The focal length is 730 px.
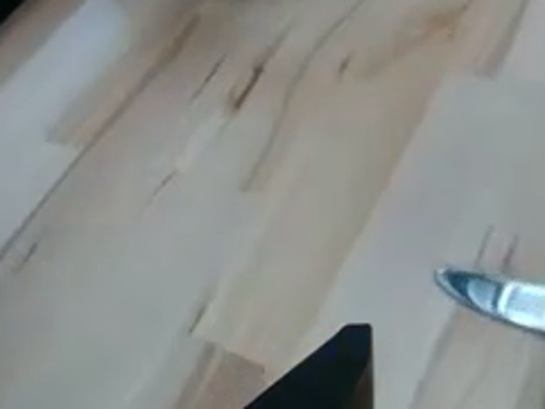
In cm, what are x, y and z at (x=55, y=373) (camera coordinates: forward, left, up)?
(26.7, 7.3, -5.9)

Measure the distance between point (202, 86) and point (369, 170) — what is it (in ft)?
0.30

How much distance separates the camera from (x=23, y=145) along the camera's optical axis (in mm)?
339

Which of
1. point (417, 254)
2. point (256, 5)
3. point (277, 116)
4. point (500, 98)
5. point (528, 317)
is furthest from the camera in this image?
point (256, 5)

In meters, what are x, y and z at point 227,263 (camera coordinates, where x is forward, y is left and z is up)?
(0.276, 0.015, -0.022)

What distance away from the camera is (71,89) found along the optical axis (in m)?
0.35

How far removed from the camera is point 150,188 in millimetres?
307

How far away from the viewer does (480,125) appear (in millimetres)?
283

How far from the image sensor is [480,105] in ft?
0.95

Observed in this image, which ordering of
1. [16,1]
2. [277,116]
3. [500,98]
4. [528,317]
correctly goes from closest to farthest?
[528,317] < [500,98] < [277,116] < [16,1]

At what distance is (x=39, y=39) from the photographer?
0.38 metres

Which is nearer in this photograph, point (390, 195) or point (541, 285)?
point (541, 285)

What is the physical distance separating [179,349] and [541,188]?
0.14 m

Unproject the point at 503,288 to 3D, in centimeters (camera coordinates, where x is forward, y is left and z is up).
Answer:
(24.1, -7.9, -2.9)

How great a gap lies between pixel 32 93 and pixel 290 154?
0.13 m

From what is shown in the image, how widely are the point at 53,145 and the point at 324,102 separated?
11.8cm

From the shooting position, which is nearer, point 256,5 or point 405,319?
point 405,319

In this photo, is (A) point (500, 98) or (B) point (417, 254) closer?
(B) point (417, 254)

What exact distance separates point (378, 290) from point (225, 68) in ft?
0.45

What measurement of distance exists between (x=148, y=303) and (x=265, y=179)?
0.214ft

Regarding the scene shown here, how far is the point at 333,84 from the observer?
31.6 centimetres

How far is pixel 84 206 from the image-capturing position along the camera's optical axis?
310 mm

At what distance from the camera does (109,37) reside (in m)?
0.37
